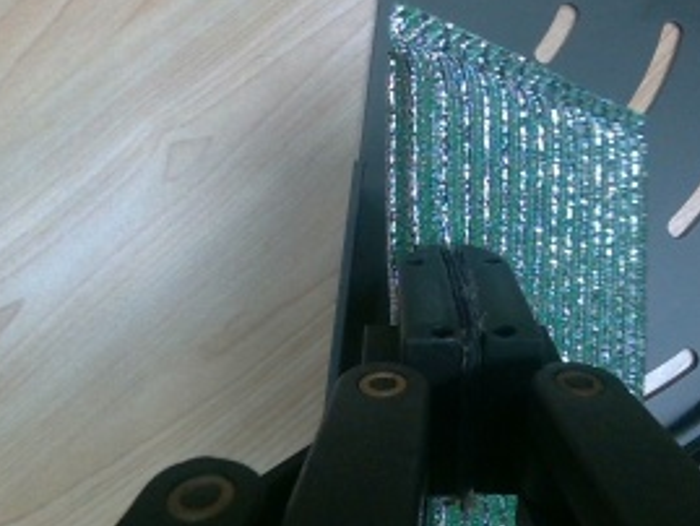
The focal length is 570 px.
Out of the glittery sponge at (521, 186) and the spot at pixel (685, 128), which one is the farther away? The spot at pixel (685, 128) is further.
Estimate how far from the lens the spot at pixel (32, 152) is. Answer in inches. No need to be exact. That's 8 in.
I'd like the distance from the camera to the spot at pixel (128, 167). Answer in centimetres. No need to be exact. Depth: 20 cm.
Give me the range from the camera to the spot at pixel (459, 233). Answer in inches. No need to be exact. 5 in.
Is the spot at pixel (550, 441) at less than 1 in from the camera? no
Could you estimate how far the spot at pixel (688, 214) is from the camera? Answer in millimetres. It's 199 mm away.
